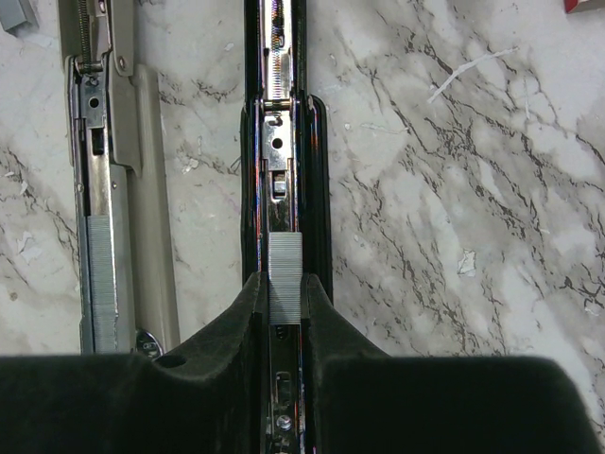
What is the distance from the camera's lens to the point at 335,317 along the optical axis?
0.325 feet

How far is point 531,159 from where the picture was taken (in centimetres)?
17.3

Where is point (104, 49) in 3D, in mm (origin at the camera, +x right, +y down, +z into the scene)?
(-80, -72, 166)

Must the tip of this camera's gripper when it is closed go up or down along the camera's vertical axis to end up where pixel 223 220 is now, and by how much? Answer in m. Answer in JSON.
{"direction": "up", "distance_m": 0.023}

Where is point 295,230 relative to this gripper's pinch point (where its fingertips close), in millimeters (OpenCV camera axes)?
(2, -18, 8)

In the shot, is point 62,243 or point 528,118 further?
point 62,243

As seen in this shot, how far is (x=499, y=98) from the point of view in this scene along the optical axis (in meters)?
0.174

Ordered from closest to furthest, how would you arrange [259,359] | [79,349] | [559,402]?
[559,402]
[259,359]
[79,349]

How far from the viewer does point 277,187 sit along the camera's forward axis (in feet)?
0.517

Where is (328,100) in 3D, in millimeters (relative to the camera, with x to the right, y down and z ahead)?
(11, -56, 181)

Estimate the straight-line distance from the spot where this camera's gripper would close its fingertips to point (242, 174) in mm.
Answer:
49

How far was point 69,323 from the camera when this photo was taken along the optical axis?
199 mm

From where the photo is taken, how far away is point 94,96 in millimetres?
166

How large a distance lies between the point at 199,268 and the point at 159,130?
66 mm

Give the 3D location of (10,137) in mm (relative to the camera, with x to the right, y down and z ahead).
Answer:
(-142, -43, 198)

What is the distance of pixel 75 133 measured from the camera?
0.545ft

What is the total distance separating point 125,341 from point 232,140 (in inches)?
3.84

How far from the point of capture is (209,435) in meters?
0.058

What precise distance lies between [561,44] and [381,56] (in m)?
0.075

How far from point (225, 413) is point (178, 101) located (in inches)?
6.31

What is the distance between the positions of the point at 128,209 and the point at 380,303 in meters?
0.118

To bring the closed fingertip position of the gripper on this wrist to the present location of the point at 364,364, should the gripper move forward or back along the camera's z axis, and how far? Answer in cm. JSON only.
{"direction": "back", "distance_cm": 11.5}

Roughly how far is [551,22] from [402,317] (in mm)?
140

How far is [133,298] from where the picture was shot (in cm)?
17.3

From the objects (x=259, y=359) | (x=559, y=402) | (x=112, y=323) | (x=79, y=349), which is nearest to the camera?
(x=559, y=402)

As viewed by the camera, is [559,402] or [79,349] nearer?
[559,402]

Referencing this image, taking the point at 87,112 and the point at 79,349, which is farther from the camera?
the point at 79,349
